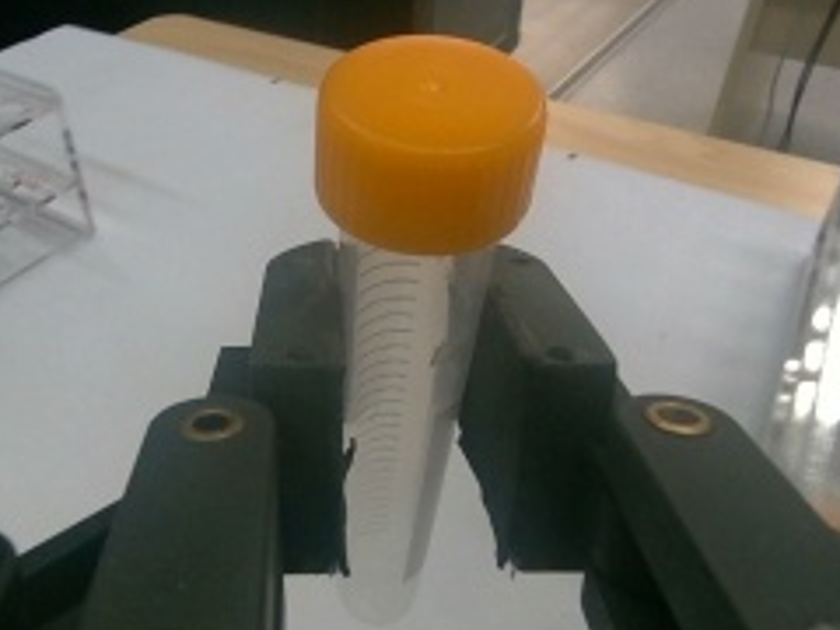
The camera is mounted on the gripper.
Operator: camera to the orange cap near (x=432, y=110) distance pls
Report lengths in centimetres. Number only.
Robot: 5.8
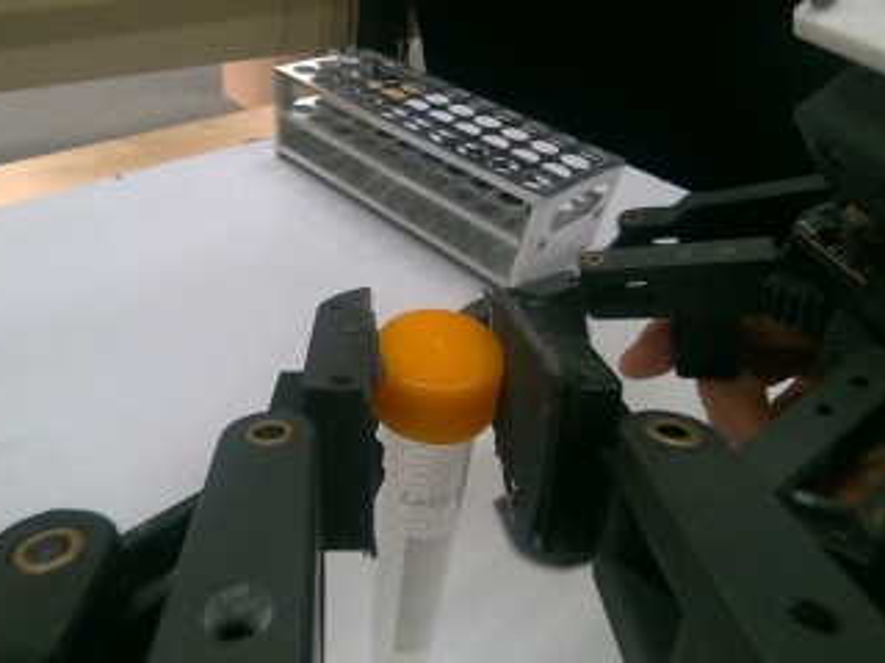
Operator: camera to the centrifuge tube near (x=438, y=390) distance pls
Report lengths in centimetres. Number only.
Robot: 9.8
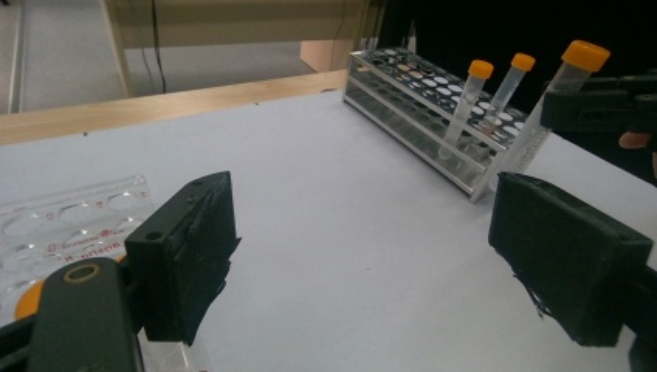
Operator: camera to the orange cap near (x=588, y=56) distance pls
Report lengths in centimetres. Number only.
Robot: 19.2
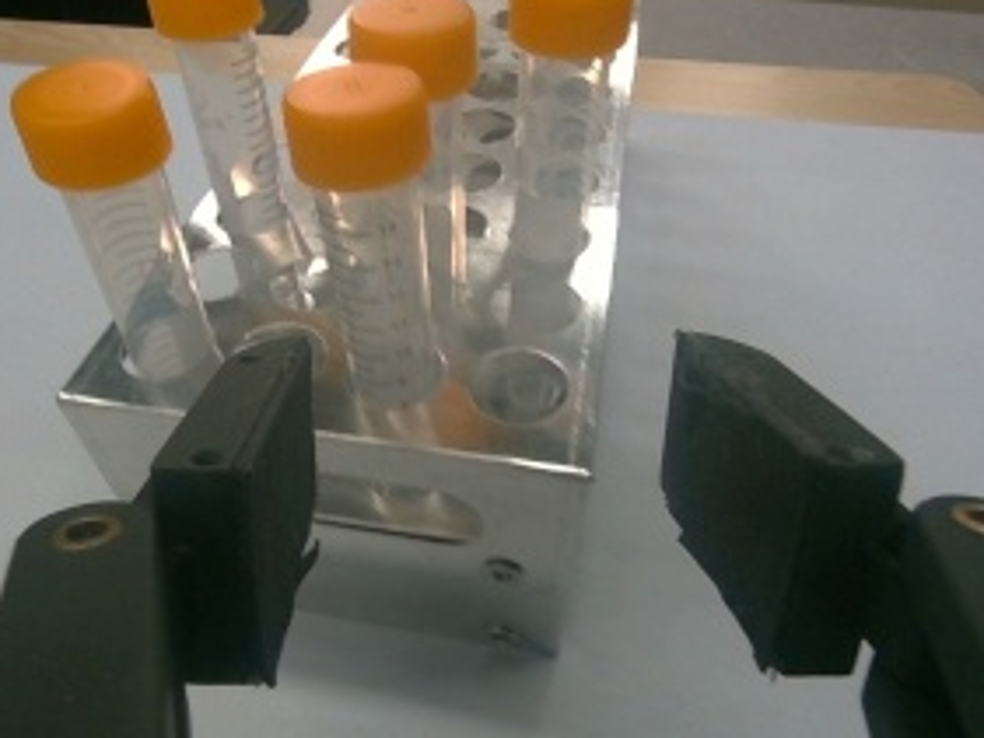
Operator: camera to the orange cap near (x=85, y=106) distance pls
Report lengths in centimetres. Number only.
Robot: 10.8
